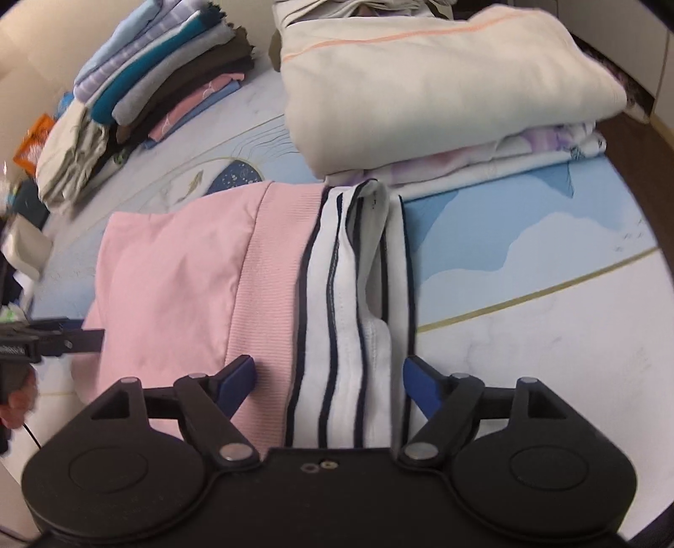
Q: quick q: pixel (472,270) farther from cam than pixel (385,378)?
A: yep
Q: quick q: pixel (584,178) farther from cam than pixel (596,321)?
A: yep
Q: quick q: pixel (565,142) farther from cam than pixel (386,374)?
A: yep
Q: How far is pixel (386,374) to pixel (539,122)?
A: About 19.3 centimeters, straight-line.
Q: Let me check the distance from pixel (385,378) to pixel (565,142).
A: Around 22.3 centimeters.
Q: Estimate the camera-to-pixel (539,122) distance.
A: Its depth is about 15.6 centimeters.
